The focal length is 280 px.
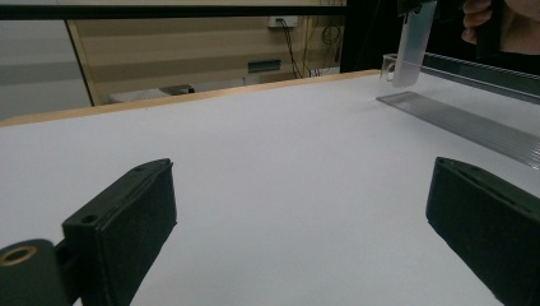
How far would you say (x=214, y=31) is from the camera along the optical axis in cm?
140.7

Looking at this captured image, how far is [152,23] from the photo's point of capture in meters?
1.263

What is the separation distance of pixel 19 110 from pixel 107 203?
1527 millimetres

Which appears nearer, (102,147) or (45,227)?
(45,227)

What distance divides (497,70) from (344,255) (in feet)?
1.189

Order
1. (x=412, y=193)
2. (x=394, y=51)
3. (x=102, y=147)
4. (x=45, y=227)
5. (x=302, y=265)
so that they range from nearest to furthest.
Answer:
(x=302, y=265) < (x=45, y=227) < (x=412, y=193) < (x=102, y=147) < (x=394, y=51)

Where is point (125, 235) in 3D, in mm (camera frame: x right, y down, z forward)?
(-33, 19, 63)

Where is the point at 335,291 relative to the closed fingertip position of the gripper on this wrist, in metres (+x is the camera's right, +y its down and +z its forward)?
(0.031, 0.078, 0.057)

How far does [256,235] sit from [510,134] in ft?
1.227

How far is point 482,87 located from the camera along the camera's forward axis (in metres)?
0.353

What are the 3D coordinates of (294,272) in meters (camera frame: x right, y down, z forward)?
(0.016, 0.079, 0.182)

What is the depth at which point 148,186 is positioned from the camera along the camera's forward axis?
0.074 meters

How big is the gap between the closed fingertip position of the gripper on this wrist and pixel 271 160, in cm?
18.8

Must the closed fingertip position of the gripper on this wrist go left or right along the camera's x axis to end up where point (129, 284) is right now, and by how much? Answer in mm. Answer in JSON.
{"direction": "left", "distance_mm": 43}

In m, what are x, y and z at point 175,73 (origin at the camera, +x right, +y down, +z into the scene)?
(-0.494, -0.412, 1.427)

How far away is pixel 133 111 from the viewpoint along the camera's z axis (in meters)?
0.404

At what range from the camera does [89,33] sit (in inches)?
46.30

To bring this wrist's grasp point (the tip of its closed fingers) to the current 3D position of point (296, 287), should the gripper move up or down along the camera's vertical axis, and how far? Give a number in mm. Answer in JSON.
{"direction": "down", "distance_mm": 77}

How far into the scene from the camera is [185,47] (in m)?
1.386

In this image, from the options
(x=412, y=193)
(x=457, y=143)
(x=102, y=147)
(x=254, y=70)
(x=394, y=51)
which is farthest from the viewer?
(x=254, y=70)

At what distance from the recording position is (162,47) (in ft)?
4.381

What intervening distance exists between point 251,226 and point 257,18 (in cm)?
148.2

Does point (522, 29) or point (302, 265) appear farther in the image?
point (522, 29)

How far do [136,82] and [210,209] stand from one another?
1.346m

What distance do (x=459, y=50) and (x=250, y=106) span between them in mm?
1049

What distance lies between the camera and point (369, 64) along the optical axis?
145.9cm

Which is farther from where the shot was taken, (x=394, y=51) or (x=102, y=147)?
(x=394, y=51)
